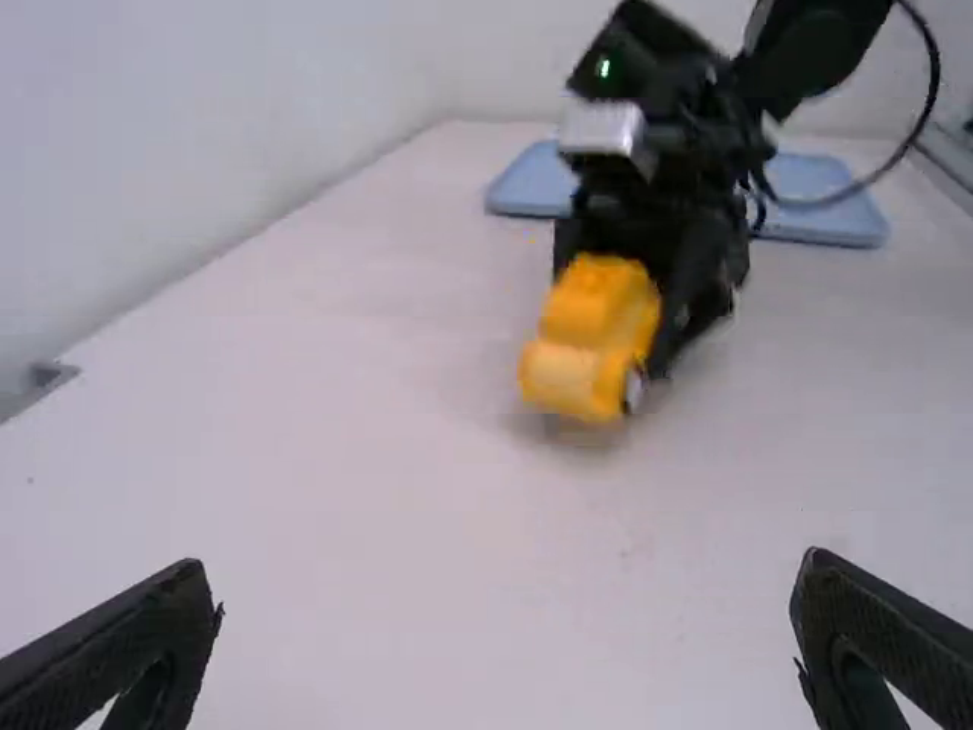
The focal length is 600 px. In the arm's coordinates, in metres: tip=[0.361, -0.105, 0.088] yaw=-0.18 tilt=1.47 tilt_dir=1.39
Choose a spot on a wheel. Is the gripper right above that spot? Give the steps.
Wheel: pixel (634, 391)
Going straight down, the gripper lands: below the picture
Offset right in the picture ≈ 0.060 m
Offset up in the picture ≈ 0.175 m
Picture right, in the arm's axes = (cos(yaw), sin(yaw)) = (cos(-0.18), sin(-0.18)) = (0.984, -0.179)
Picture up, in the arm's axes = (-sin(yaw), cos(yaw)) = (0.179, 0.984)
Move = offset right × picture right + offset up × picture up = 0.060 × (0.984, -0.179) + 0.175 × (0.179, 0.984) = (0.090, 0.161) m
New position = tip + move = (0.361, -0.105) + (0.090, 0.161) = (0.451, 0.056) m
Length of the move = √(0.090² + 0.161²) = 0.184 m
Lined up (within 0.02 m)? 0.184 ≥ 0.02, so no
